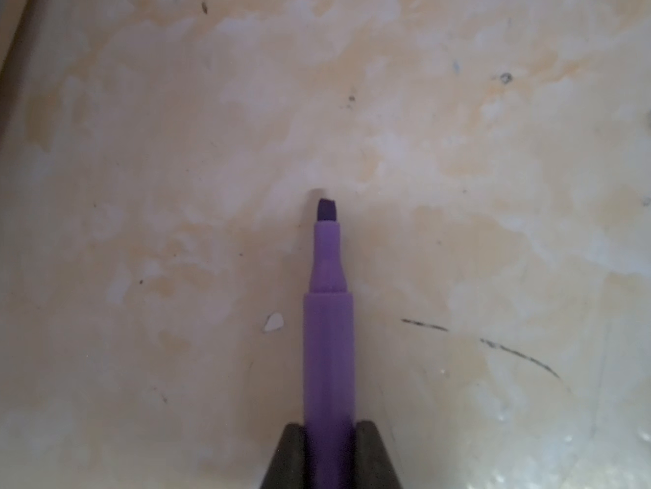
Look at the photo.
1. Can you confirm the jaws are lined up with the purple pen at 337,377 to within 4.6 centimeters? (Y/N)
Y
